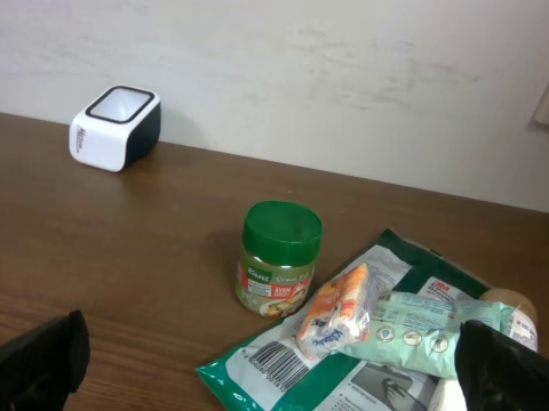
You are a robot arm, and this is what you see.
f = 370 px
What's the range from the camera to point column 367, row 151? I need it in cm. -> It's 59.2 centimeters away.
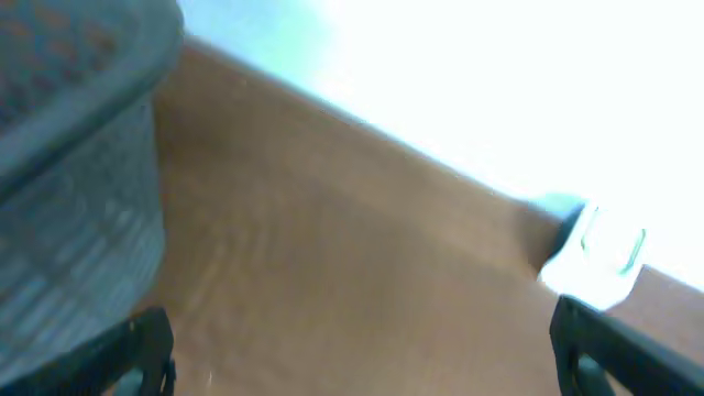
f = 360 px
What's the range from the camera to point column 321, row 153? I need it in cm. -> It's 54.4 centimeters away.
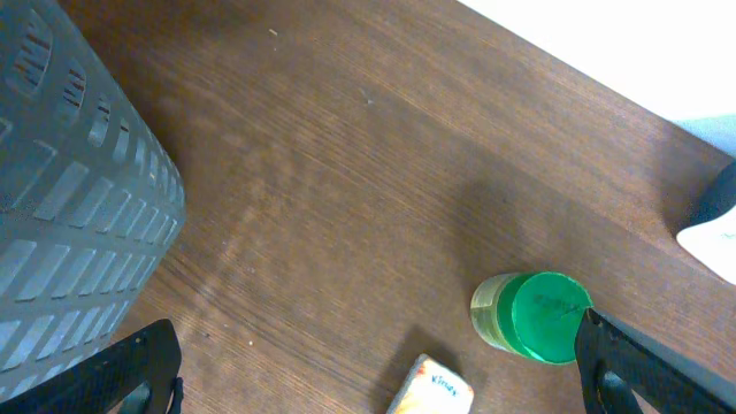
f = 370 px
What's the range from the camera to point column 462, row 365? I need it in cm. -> It's 33.9 centimeters away.
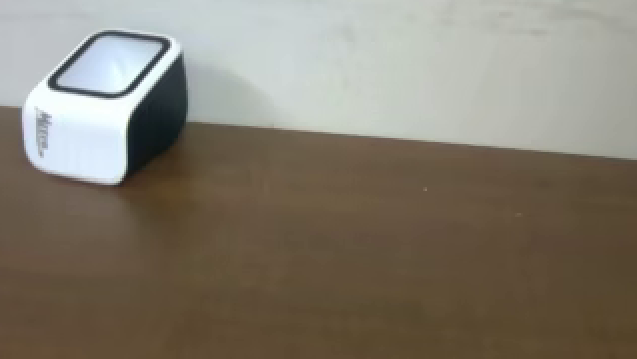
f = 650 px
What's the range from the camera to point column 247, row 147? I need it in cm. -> It's 61.4 centimeters away.
